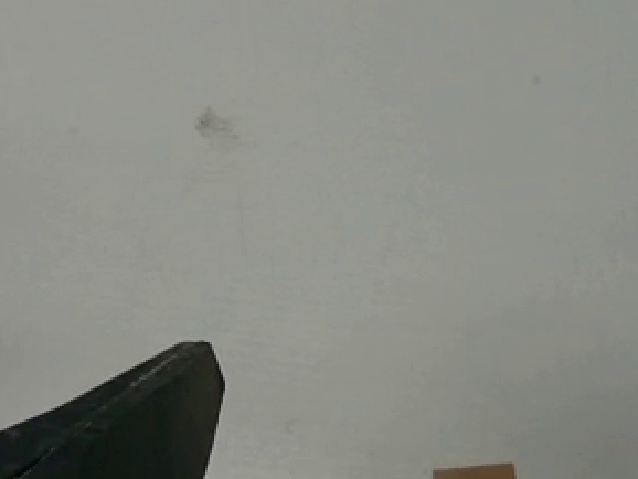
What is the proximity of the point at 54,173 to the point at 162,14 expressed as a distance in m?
0.091

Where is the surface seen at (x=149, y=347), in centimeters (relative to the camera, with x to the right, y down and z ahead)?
(-6.1, 4.0, 33.3)

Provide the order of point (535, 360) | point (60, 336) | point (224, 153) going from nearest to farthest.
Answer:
point (535, 360) → point (60, 336) → point (224, 153)

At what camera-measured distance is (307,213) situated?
1.160 feet

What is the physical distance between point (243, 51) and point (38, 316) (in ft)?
0.466

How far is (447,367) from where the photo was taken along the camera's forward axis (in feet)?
1.045

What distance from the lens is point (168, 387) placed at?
13.2 cm

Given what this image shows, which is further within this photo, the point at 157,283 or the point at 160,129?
the point at 160,129

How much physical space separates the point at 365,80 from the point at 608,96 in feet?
0.351

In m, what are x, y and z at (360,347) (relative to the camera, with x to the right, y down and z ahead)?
(0.016, 0.040, 0.325)

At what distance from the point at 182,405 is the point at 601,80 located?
0.293 metres

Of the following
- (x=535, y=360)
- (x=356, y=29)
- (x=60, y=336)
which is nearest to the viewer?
(x=535, y=360)

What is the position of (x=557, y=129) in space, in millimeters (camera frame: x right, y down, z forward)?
(102, -47, 363)

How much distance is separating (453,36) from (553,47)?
0.045m

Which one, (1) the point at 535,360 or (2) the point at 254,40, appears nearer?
(1) the point at 535,360

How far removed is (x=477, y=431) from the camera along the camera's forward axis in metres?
0.306

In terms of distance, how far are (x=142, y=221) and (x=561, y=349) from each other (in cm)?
17.1

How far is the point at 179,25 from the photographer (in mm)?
404

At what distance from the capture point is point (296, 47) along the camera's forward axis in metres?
0.394

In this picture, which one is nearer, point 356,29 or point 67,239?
point 67,239

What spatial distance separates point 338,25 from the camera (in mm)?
398

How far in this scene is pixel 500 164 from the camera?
0.357m

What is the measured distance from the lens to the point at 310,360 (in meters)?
0.325
